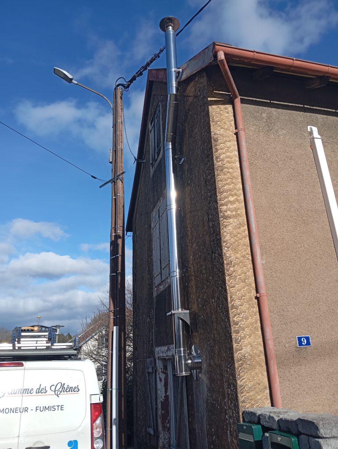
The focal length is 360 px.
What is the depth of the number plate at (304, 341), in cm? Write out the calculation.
Opposite edges: (296, 341), (311, 341)
Real span ≈ 14.3 cm
Span in pixels = 311 - 296 = 15 px
Distance from the camera = focal length * real span / span in pixels = 360 * 14.3 / 15 = 343.2 cm
